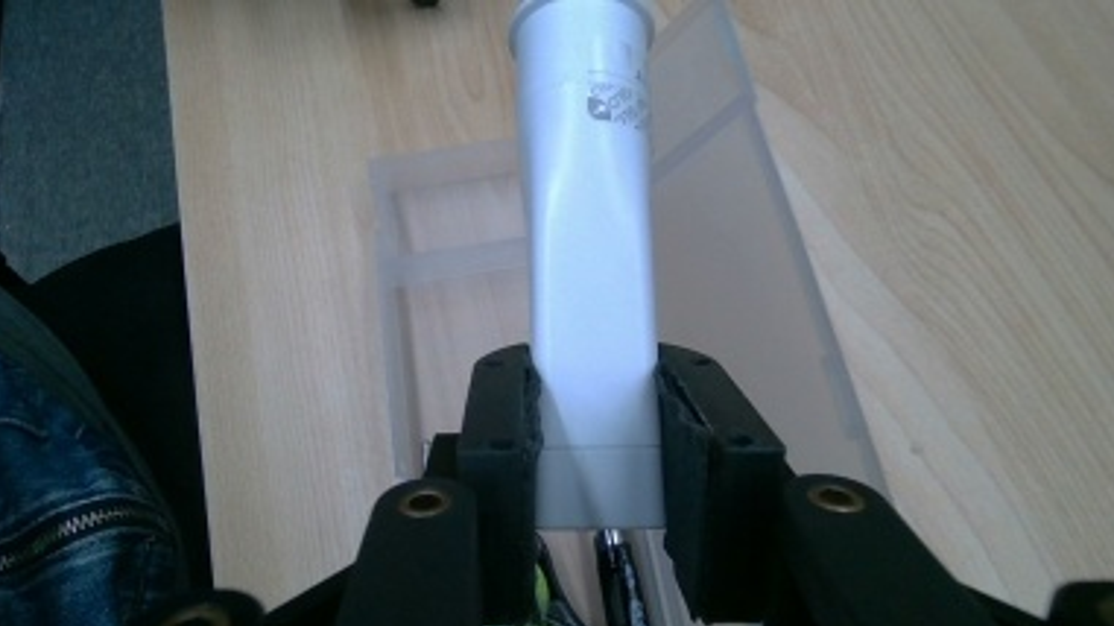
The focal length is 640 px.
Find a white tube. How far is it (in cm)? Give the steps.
Position in the image: (589, 220)
Edges: (530, 266), (652, 263)
Size in the image = sqrt((652 - 530)**2 + (266 - 263)**2) = 122 px
Real size ~ 2.0 cm
Depth = focal length * real size / size in the image = 640 * 2.0 / 122 = 10.5 cm
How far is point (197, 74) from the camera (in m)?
0.273
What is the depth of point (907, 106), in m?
0.259
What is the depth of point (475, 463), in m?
0.075
